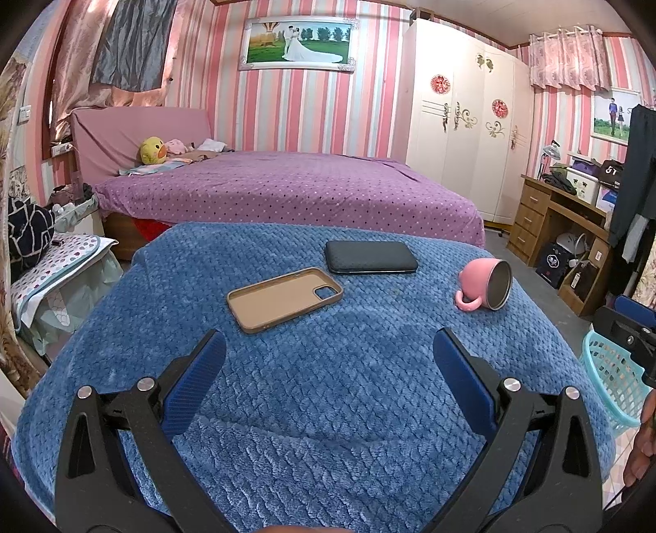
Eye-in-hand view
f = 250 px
depth to the blue quilted blanket seen at [328, 390]	21 cm
pixel of the pink mug	[486, 285]
camera range to pixel [238, 204]	99 cm
pixel [317, 290] or pixel [419, 468] in front	pixel [419, 468]
